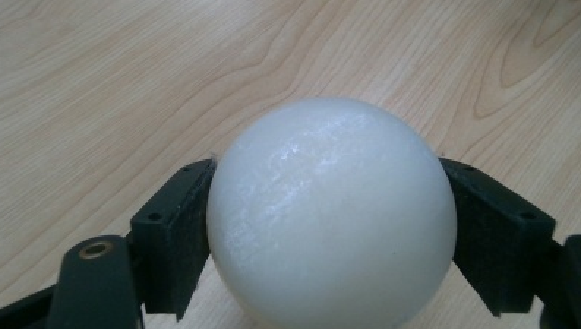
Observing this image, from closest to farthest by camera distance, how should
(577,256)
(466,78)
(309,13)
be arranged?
(577,256) → (466,78) → (309,13)

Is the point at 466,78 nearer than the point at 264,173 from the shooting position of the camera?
No

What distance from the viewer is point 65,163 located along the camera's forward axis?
0.556ft

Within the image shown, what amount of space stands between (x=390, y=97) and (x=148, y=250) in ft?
0.499

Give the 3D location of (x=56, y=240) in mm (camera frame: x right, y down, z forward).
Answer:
(-114, 37, 154)

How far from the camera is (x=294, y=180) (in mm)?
71

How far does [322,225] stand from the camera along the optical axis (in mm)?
68

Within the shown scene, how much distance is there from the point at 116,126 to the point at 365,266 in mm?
163

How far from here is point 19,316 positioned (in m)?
0.058

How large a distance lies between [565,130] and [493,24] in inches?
3.09

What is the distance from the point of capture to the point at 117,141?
173 millimetres

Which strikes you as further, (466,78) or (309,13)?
(309,13)

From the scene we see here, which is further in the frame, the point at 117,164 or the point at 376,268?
the point at 117,164

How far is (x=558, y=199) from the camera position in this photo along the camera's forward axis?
154 mm

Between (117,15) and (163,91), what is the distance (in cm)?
7.2

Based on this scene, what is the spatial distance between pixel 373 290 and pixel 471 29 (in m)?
0.194

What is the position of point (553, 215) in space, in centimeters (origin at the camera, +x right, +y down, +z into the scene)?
(12.7, 2.5, 15.2)

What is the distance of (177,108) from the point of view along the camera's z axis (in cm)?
18.0

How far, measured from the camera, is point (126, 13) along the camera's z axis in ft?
0.681

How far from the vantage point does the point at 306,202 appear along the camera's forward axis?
0.228 feet

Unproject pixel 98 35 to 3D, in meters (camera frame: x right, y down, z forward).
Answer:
(-0.123, -0.082, 0.201)

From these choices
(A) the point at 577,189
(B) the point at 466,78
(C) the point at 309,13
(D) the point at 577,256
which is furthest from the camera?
(C) the point at 309,13

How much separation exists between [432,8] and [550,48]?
74 mm
